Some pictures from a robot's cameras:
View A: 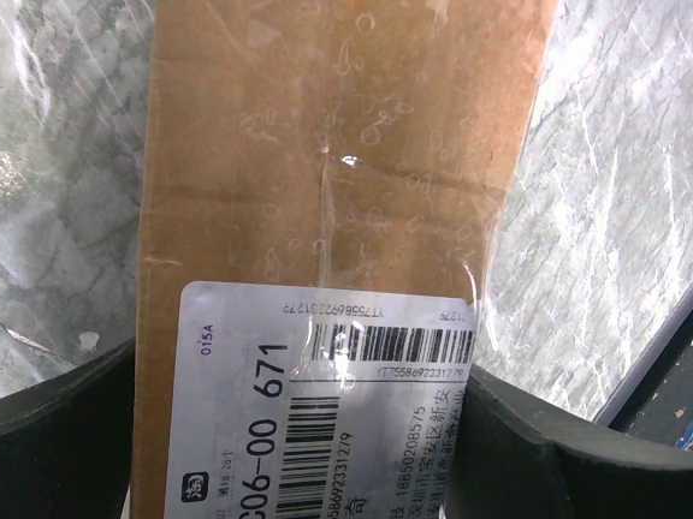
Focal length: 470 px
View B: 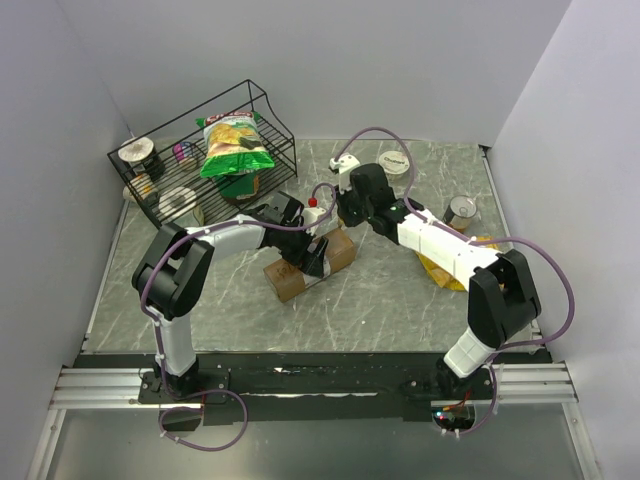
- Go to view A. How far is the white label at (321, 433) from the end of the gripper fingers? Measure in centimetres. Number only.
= 5.4
